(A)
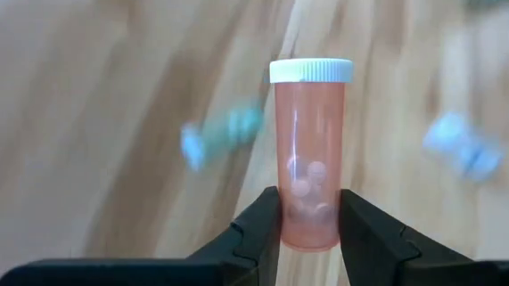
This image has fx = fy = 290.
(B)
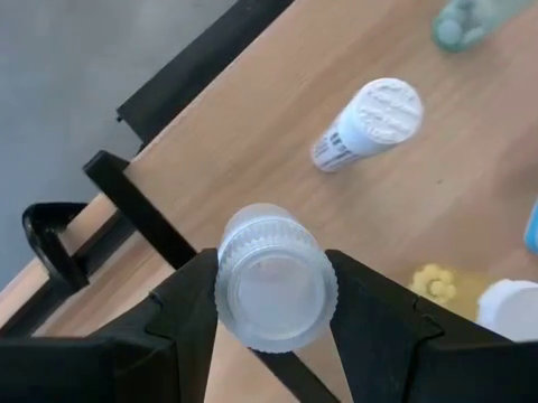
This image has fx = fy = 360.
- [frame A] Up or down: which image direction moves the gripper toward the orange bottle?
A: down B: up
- B: up
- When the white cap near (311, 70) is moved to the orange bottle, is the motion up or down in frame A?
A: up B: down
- B: down
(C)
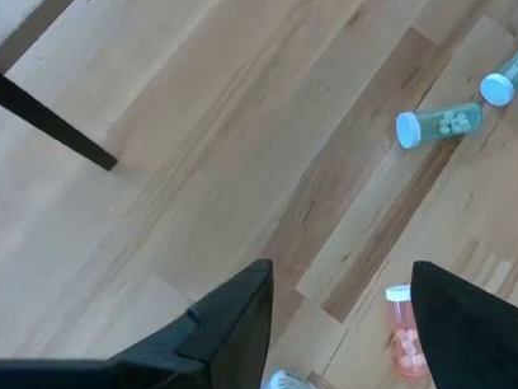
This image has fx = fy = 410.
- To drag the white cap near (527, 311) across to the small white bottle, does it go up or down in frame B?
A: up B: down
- A: up
